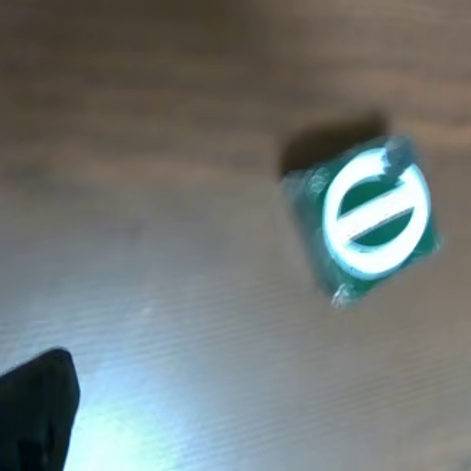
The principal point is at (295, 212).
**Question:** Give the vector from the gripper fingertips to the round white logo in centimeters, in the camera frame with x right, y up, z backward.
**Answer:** (3.5, 1.0, -12.6)

